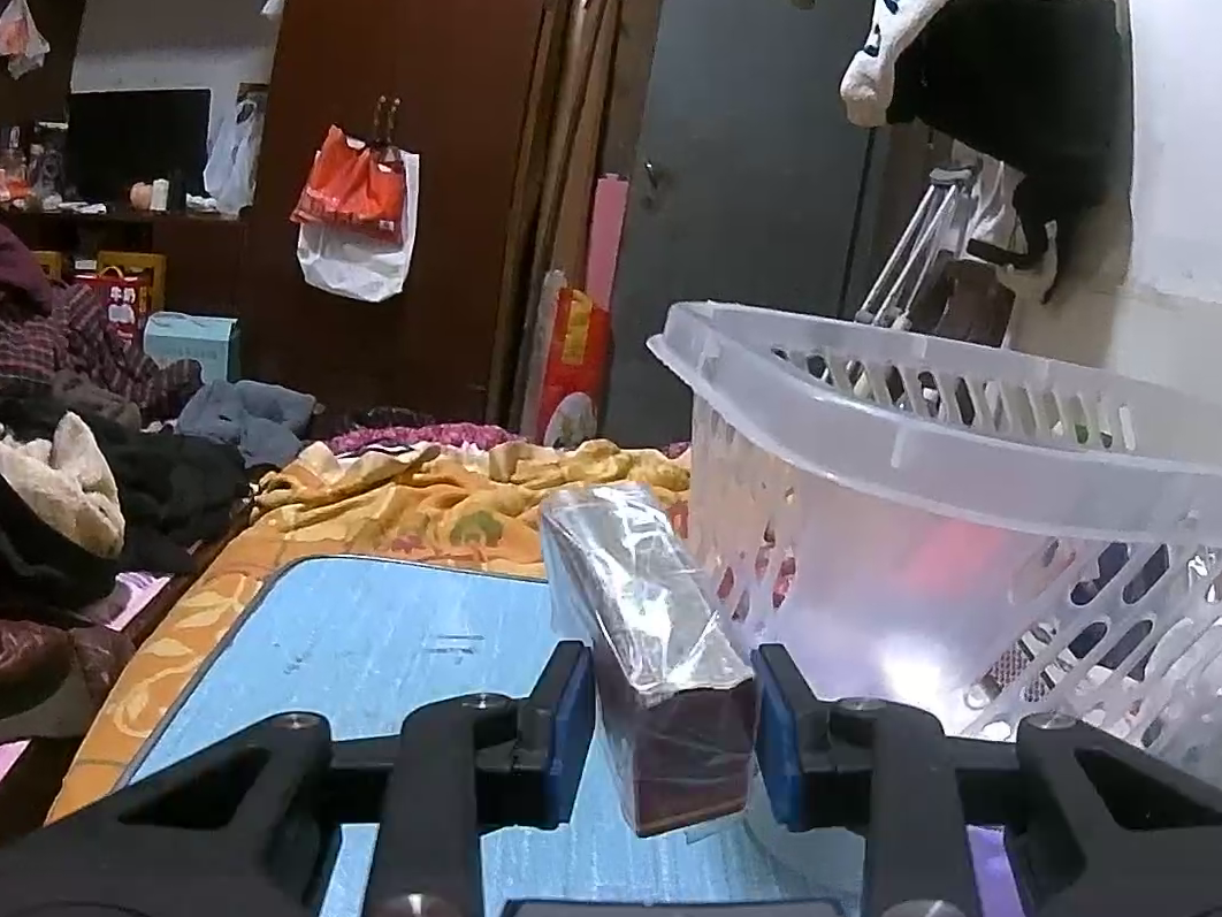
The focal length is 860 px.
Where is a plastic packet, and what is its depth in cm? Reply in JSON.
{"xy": [679, 698], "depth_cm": 13.1}
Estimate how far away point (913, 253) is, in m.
1.881
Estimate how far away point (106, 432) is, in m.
0.912
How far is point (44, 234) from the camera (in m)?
2.158
